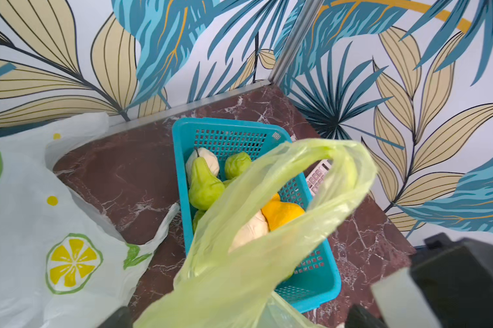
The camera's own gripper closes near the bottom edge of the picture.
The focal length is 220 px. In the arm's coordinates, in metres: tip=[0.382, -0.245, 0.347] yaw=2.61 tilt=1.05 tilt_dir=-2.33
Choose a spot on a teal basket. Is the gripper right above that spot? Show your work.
Teal basket: at (312, 286)
Spot straight below the gripper: (169, 325)
Gap right in the picture ≈ 0.238 m
Gap up in the picture ≈ 0.057 m
Picture right, in the arm's axes = (cos(yaw), sin(yaw)) = (cos(2.61), sin(2.61)) = (-0.862, 0.507)
Picture up, in the arm's axes = (-sin(yaw), cos(yaw)) = (-0.507, -0.862)
Move = gap right × picture right + gap up × picture up = 0.238 × (-0.862, 0.507) + 0.057 × (-0.507, -0.862) = (-0.234, 0.072) m
Target = tip + move = (0.382, -0.245) + (-0.234, 0.072) = (0.148, -0.173) m
Distance to move = √((-0.234)² + 0.072²) = 0.245 m
Lined up (within 0.02 m)? 0.245 ≥ 0.02, so no
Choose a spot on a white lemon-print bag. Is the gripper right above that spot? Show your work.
White lemon-print bag: at (35, 268)
Spot straight below the gripper: (169, 325)
Gap right in the picture ≈ -0.161 m
Gap up in the picture ≈ 0.048 m
Picture right, in the arm's axes = (cos(yaw), sin(yaw)) = (cos(2.61), sin(2.61)) = (-0.862, 0.507)
Picture up, in the arm's axes = (-sin(yaw), cos(yaw)) = (-0.507, -0.862)
Move = gap right × picture right + gap up × picture up = -0.161 × (-0.862, 0.507) + 0.048 × (-0.507, -0.862) = (0.114, -0.123) m
Target = tip + move = (0.382, -0.245) + (0.114, -0.123) = (0.496, -0.368) m
Distance to move = √(0.114² + (-0.123)²) = 0.168 m
Lined up (within 0.02 m)? 0.168 ≥ 0.02, so no
